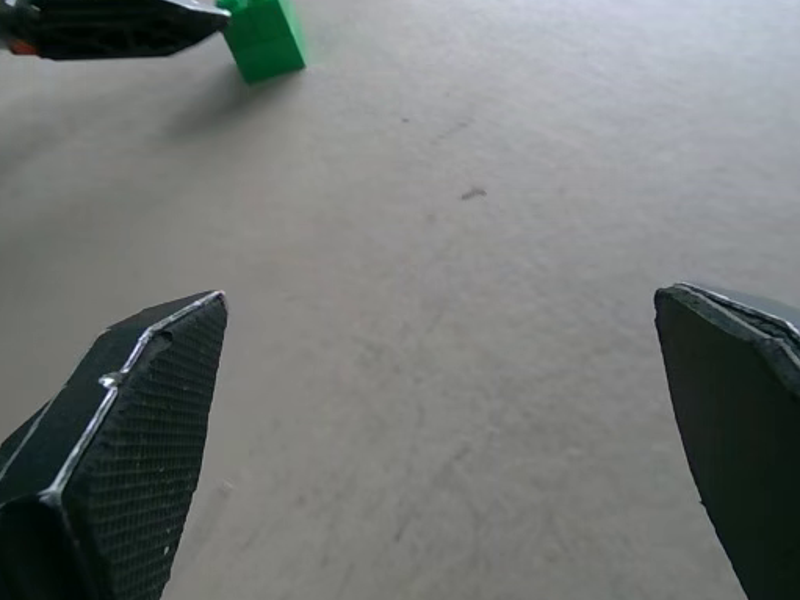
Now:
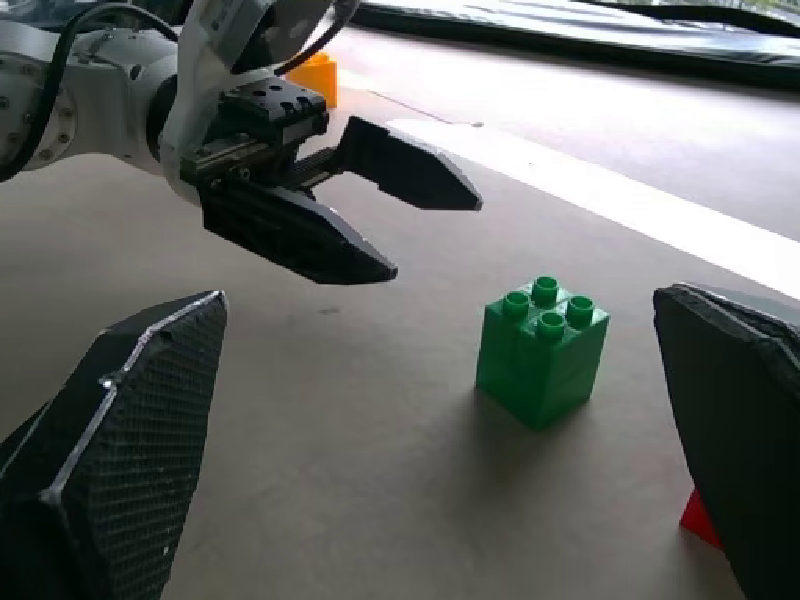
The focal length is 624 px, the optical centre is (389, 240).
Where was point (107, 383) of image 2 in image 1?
on the gripper
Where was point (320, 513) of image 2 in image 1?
[539, 478]
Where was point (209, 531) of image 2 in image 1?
[417, 513]
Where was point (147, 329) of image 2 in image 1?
on the gripper
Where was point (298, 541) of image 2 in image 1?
[522, 518]
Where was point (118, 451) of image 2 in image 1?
on the gripper
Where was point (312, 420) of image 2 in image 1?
[502, 355]
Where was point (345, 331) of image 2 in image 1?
[513, 226]
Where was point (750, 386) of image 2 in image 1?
on the gripper
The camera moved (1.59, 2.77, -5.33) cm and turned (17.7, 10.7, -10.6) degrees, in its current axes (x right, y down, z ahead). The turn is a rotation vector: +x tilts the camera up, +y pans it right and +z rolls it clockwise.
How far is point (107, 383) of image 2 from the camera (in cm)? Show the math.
In image 1: it moves with the camera, so can't triangulate
Depth by eye: about 6.8 cm
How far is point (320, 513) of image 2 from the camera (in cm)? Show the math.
In image 1: (539, 478)
Lens distortion: small
With the camera's turn undone = (539, 478) rotated by (-17.7, -10.7, 10.6) degrees = (363, 746)
Shift in y = 746 - 513 = 233 px
Pixels from centre = 746 - 240 = 506 px
Depth = (focal length * move down - pixels from centre * move ahead) / shift = (624 * 2.77 - 506 * (-5.33)) / 233 = (1728.48 - (-2696.98)) / 233 = 4425.46 / 233 = 19.0 cm
